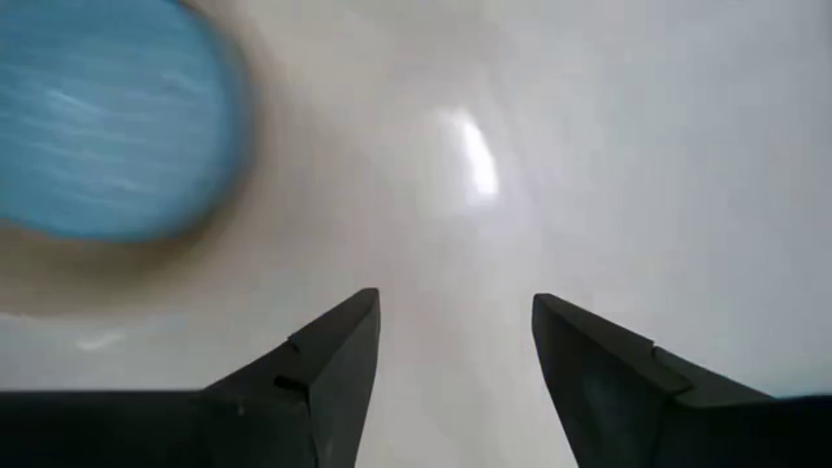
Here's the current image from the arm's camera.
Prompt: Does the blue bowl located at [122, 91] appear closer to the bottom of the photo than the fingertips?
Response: No

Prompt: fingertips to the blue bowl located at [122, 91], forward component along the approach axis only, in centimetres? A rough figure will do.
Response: Approx. 22 cm

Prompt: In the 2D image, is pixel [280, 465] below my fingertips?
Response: Yes

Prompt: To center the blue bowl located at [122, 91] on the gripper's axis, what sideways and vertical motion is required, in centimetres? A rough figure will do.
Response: Left by 22 cm and up by 5 cm

